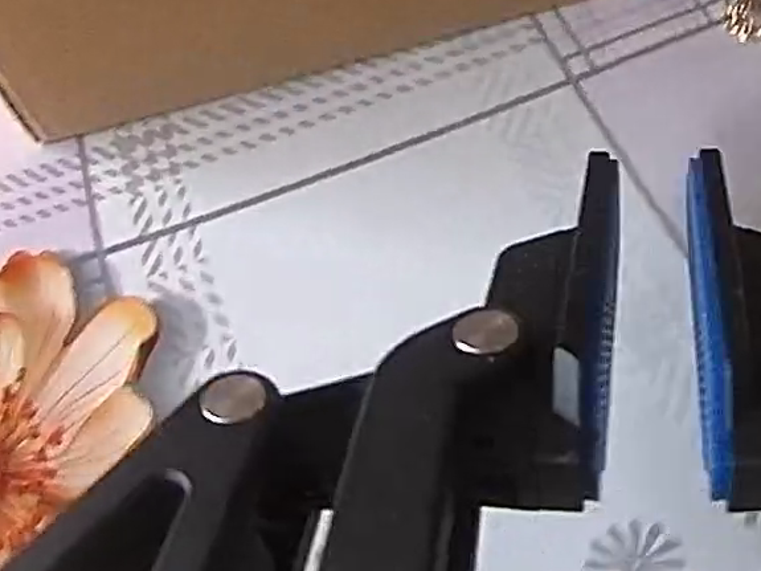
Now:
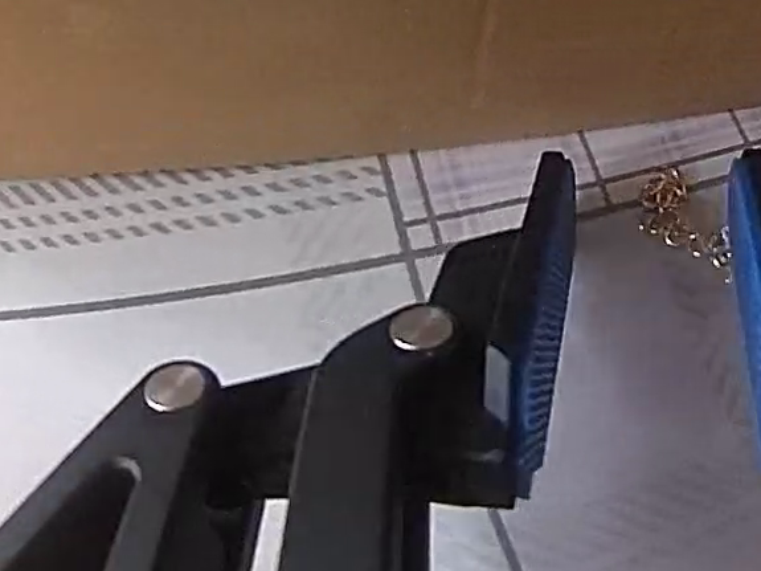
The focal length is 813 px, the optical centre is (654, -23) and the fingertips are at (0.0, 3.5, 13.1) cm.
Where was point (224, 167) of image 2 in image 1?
[406, 47]
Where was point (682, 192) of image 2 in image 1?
[757, 7]
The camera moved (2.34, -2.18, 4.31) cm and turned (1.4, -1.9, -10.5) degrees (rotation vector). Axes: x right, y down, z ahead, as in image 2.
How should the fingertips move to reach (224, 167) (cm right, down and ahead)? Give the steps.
Match in image 1: (406, 47)
Lens distortion: too large to triangulate
Depth ≈ 11.6 cm
Right of the camera ≈ -7.0 cm
Down from the camera ≈ 3.1 cm
Offset = (right, down, depth) - fingertips = (-7.0, 3.1, 11.6) - (0.0, 3.5, 13.1) = (-7.0, -0.4, -1.5) cm
Would closing now pinch that exact spot? no
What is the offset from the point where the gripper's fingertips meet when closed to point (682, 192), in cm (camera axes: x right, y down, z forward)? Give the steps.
Match in image 1: (757, 7)
Lens distortion: small
With the camera's turn undone = (757, 7) rotated by (-1.4, 1.9, 10.5) degrees = (775, 48)
Disparity in y = 48 - 192 = -144 px
Pixels from centre = 48 - (-23) = 71 px
Depth = (focal length × move down - pixels from centre × move ahead) / disparity = (813 × (-2.18) - 71 × 4.31) / (-144) = (-1772.34 - 306.01) / (-144) = -2078.35 / (-144) = 14.4 cm
Right of the camera = (x - centre x) × depth / focal length = (682 - 654) × 14.4 / 813 = 0.5 cm
Down from the camera = (y - centre y) × depth / focal length = (192 - (-23)) × 14.4 / 813 = 3.8 cm
Offset = (right, down, depth) - fingertips = (0.5, 3.8, 14.4) - (0.0, 3.5, 13.1) = (0.5, 0.3, 1.3) cm
Would closing now pinch that exact spot? maybe
